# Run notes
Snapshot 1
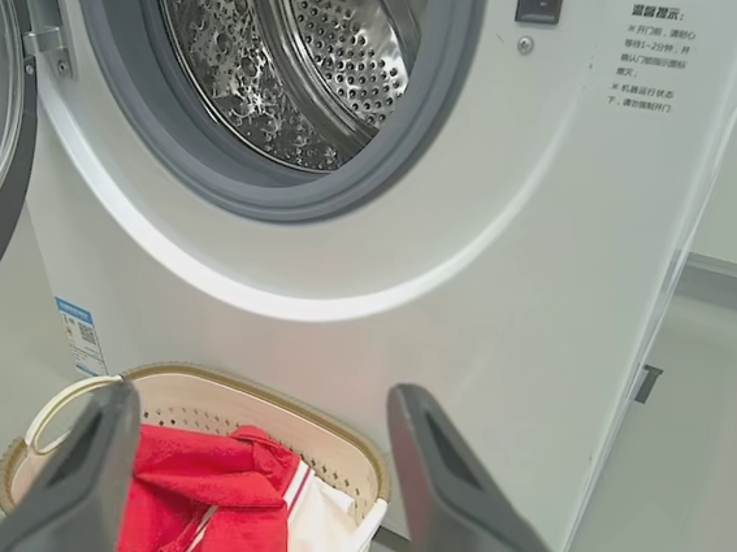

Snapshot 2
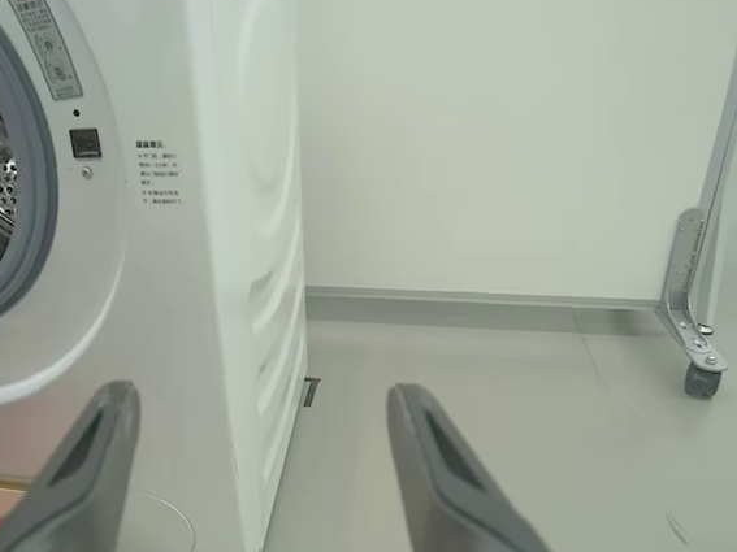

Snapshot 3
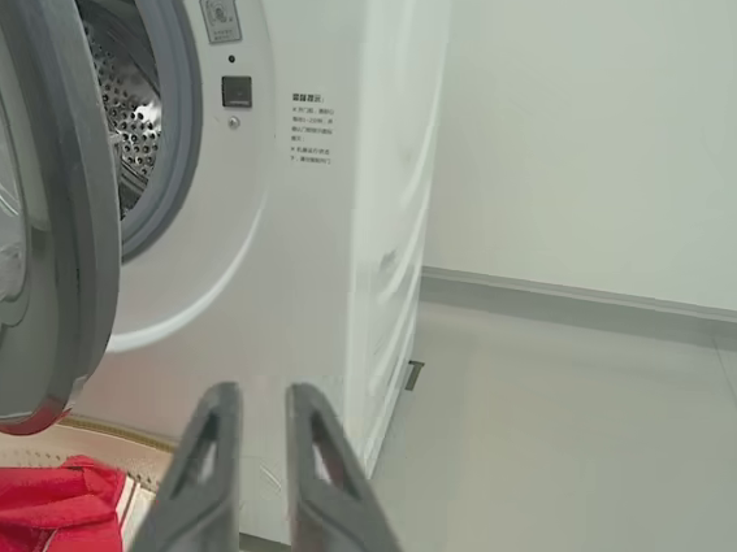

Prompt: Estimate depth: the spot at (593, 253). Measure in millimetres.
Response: 1090 mm

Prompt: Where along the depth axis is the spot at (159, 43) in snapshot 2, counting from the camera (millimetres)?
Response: 428 mm

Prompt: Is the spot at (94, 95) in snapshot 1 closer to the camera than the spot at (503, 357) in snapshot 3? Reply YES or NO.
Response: YES

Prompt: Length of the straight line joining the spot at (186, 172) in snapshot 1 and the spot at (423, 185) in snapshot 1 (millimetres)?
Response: 207 mm

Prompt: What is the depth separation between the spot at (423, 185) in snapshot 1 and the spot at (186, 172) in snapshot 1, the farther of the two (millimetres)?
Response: 88 mm

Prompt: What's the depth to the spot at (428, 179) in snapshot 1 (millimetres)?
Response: 451 mm

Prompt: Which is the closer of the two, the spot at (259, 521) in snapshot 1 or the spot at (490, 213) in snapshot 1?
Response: The spot at (490, 213) in snapshot 1

